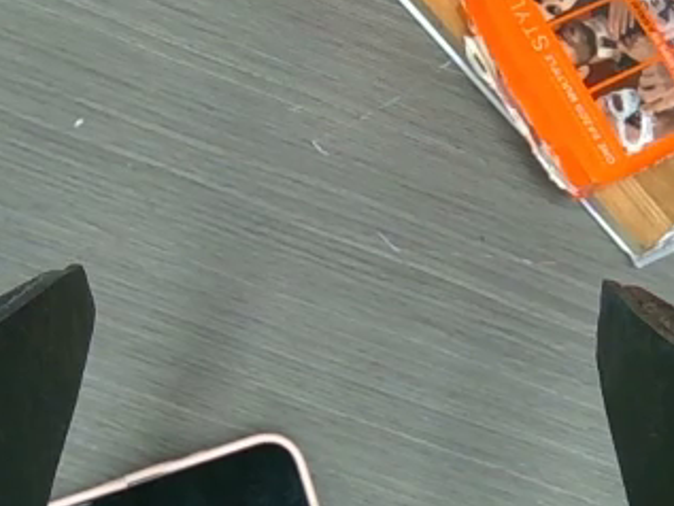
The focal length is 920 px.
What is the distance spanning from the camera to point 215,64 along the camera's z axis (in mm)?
378

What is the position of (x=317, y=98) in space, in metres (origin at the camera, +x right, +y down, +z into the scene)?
(-0.008, -0.065, 0.384)

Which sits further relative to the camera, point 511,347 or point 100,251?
point 511,347

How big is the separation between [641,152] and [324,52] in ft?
0.451

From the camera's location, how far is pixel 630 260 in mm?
394

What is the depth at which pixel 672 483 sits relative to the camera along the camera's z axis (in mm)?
115

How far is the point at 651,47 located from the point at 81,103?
23.5cm

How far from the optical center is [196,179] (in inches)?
14.37

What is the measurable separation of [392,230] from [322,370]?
0.210 ft

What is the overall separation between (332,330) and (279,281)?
0.028m

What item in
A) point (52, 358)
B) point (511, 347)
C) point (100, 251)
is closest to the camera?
point (52, 358)

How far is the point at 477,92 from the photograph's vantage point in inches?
15.71

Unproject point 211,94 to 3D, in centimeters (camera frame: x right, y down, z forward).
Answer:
(-5.1, -6.5, 37.4)

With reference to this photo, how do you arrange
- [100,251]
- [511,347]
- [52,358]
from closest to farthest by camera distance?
[52,358] < [100,251] < [511,347]

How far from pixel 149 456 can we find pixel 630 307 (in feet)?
0.798

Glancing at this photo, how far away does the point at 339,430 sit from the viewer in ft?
1.159

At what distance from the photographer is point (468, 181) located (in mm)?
388

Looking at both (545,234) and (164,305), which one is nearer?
(164,305)

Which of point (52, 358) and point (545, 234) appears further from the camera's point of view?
point (545, 234)

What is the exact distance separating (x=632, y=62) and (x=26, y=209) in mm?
249

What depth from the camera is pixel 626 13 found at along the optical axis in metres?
0.380

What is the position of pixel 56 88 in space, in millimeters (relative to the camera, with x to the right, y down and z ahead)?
(-111, -66, 363)

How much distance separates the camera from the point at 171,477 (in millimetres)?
328
